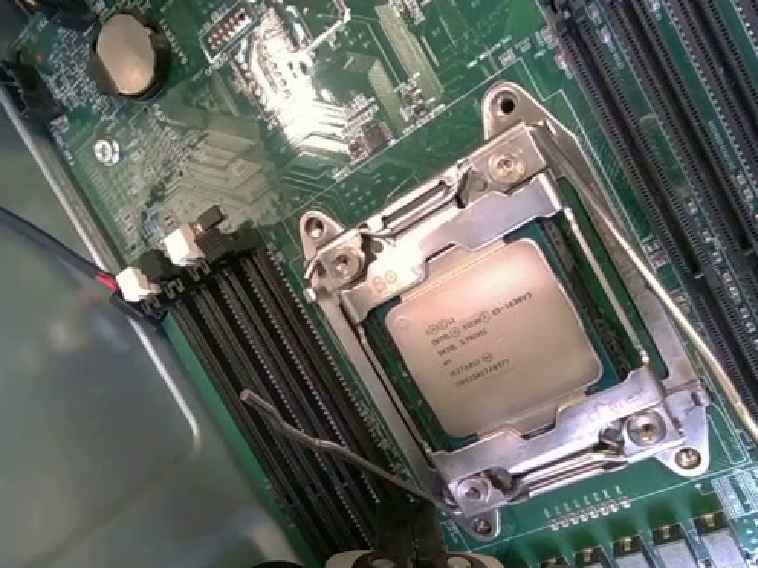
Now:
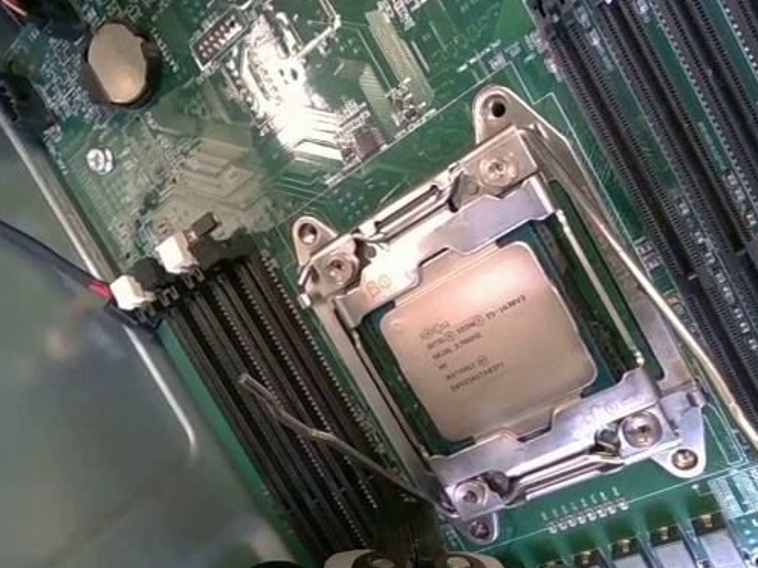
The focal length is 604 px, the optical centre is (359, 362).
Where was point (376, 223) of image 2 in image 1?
[383, 218]
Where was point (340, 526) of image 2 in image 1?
[342, 520]
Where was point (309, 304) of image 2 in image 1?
[314, 298]
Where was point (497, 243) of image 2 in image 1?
[504, 240]
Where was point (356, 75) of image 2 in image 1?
[366, 69]
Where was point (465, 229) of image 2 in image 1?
[472, 226]
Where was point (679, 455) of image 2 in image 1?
[682, 454]
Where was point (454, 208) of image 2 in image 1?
[462, 204]
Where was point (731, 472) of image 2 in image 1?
[734, 472]
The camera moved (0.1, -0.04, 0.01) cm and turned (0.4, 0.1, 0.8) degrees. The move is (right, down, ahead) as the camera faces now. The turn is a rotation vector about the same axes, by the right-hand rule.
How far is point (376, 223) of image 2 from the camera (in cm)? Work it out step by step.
In image 1: (383, 218)
Lens distortion: small
Corrected for the turn = (383, 218) rotated by (-0.4, -0.1, -0.8) degrees = (380, 222)
Disparity in x = 380 - 376 = 4 px, too small to triangulate
Estimated depth ~ 15.0 cm
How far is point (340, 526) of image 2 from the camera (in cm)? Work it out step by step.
In image 1: (342, 520)
Lens distortion: small
Corrected for the turn = (342, 520) rotated by (-0.4, -0.1, -0.8) degrees = (343, 525)
Disparity in x = 343 - 340 = 3 px, too small to triangulate
Estimated depth ~ 18.5 cm
